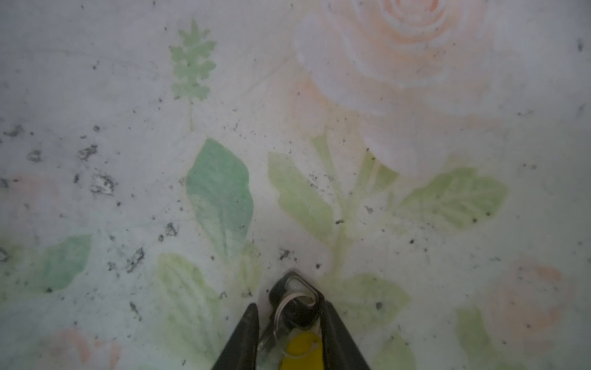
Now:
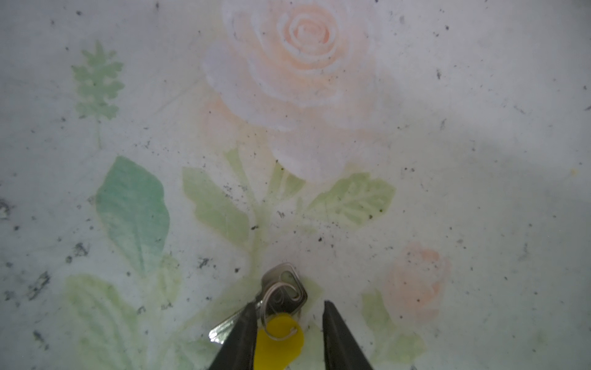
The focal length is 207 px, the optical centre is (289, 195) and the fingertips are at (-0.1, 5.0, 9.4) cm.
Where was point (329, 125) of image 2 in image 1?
[431, 109]
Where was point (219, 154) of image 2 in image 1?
[305, 140]
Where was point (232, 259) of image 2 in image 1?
[314, 254]
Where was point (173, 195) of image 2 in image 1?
[258, 181]
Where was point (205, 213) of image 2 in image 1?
[288, 202]
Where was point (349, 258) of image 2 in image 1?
[444, 266]
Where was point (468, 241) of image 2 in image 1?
out of view
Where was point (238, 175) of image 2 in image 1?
[325, 164]
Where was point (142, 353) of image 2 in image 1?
[222, 338]
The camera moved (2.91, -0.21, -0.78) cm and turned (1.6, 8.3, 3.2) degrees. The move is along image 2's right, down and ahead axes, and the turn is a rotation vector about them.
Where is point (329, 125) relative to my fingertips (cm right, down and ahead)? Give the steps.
Match in image 1: (431, 109)
Lens distortion: small
Corrected for the turn = (431, 109) rotated by (-1.6, -8.3, -3.2) degrees = (385, 116)
Parallax in x = 385 - 329 = 56 px
Pixels from centre = 385 - 289 = 96 px
Depth = (focal length * move right - pixels from centre * move ahead) / parallax = (207 * 2.91 - 96 * (-0.78)) / 56 = (602.37 - (-74.88)) / 56 = 677.25 / 56 = 12.1 cm
Right of the camera ≈ 2.4 cm
Down from the camera ≈ -3.8 cm
Offset = (right, down, depth) - fingertips = (2.4, -3.8, 12.1) - (-0.1, 5.0, 9.4) = (2.5, -8.8, 2.7) cm
Between the fingers? no
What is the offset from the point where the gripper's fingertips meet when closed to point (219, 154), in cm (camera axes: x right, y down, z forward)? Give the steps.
Match in image 1: (305, 140)
Lens distortion: small
Corrected for the turn = (305, 140) rotated by (-1.6, -8.3, -3.2) degrees = (272, 146)
Parallax in x = 272 - 219 = 53 px
Pixels from centre = 272 - 289 = -17 px
Depth = (focal length * move right - pixels from centre * move ahead) / parallax = (207 * 2.91 - (-17) * (-0.78)) / 53 = (602.37 - 13.26) / 53 = 589.11 / 53 = 11.1 cm
Right of the camera ≈ -3.8 cm
Down from the camera ≈ -2.0 cm
Offset = (right, down, depth) - fingertips = (-3.8, -2.0, 11.1) - (-0.1, 5.0, 9.4) = (-3.7, -7.0, 1.7) cm
Between the fingers? no
